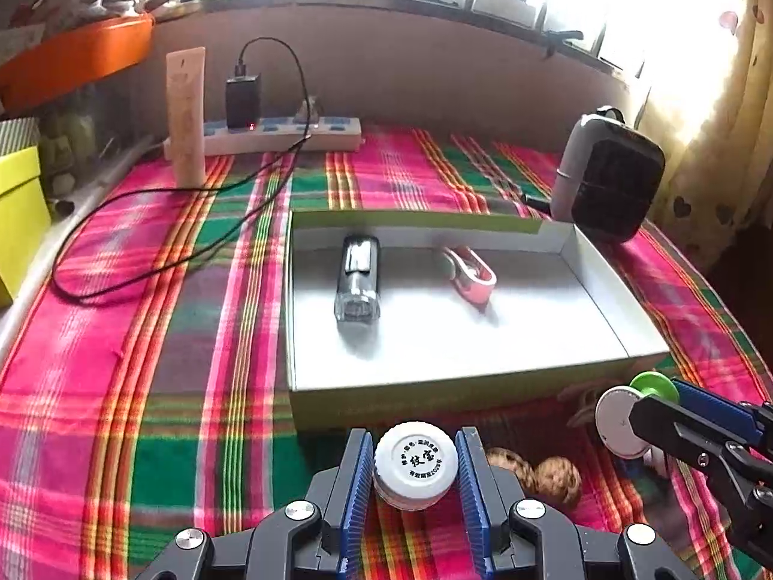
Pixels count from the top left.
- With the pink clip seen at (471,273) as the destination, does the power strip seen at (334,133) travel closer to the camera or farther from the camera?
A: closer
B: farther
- A
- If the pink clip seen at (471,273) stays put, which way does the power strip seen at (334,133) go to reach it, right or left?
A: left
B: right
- B
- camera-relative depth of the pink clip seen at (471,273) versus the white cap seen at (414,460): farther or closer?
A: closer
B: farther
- B
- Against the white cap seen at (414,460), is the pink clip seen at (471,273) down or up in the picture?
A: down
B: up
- B
